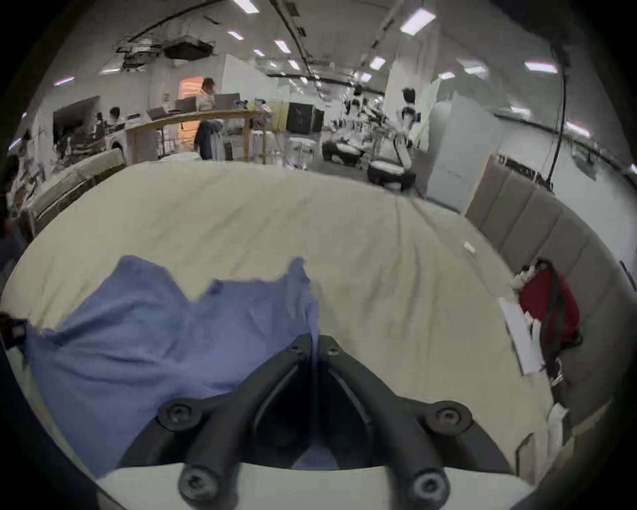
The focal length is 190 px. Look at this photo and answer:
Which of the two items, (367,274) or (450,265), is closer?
(367,274)

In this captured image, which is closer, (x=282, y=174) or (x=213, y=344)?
(x=213, y=344)

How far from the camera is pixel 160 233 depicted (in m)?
0.319

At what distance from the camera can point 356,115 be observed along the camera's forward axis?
8.398 ft

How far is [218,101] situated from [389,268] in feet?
7.054

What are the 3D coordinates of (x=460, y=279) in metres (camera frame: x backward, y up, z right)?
(-0.385, -0.061, 0.355)

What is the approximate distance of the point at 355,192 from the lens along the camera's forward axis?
68.9 centimetres

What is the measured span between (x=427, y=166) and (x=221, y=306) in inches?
125.80

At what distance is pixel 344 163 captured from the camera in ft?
10.214

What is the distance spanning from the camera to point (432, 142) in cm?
228.5

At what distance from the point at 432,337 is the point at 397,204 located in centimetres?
56.2

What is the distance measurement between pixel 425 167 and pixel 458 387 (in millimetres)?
3170

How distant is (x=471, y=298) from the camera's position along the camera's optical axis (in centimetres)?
33.9

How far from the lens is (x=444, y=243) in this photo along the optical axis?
1.675 feet

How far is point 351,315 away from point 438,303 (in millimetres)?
191

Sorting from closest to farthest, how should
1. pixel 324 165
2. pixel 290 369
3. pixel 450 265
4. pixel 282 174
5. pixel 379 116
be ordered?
1. pixel 290 369
2. pixel 450 265
3. pixel 282 174
4. pixel 379 116
5. pixel 324 165

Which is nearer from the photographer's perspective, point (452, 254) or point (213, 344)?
point (213, 344)

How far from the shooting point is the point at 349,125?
109.02 inches

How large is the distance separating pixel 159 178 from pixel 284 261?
70.6 centimetres

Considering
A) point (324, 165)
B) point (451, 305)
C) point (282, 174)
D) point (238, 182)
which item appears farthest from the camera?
point (324, 165)

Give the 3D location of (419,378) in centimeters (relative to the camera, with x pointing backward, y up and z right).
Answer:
(-20.1, -17.1, 14.1)

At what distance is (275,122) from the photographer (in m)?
5.778

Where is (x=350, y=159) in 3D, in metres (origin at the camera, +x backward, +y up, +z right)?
(-3.057, 1.691, 0.561)
